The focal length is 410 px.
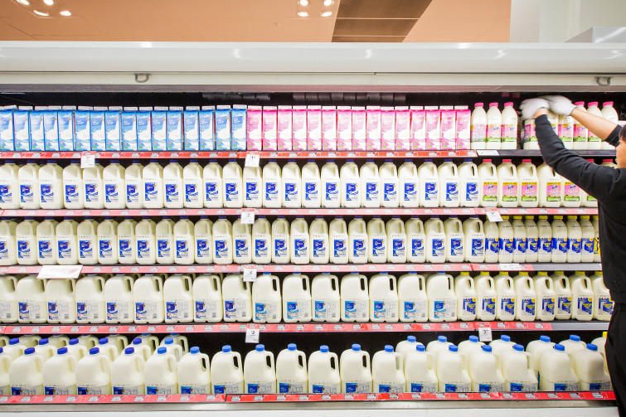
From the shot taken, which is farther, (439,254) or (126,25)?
(126,25)

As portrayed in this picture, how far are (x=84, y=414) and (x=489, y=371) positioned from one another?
217 centimetres

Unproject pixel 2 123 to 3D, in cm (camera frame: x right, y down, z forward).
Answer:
(-184, -51, 238)

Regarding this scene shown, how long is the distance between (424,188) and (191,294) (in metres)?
1.56

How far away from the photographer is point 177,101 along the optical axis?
9.03 feet

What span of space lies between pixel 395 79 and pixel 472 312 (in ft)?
4.81

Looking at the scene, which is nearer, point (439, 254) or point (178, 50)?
point (178, 50)

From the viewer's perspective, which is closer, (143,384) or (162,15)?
(143,384)

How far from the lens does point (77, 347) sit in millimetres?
2387

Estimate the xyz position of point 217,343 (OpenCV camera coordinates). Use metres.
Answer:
(-0.67, 0.95, 2.82)

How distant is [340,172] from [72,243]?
1.70 m

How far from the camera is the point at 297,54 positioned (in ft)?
6.65

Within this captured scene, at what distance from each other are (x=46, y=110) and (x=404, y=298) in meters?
2.42

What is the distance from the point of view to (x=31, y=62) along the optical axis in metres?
1.98

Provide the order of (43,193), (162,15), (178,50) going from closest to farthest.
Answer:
1. (178,50)
2. (43,193)
3. (162,15)

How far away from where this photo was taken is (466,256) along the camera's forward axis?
2530 millimetres

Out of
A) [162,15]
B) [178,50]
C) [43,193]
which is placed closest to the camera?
[178,50]

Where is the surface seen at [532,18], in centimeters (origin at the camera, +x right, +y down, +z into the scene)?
(140, -121, 264)

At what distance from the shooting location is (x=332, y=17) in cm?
571

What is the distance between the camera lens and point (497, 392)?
7.34 ft

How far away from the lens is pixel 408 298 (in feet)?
8.09

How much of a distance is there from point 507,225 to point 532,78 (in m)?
0.87

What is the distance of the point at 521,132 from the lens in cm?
255
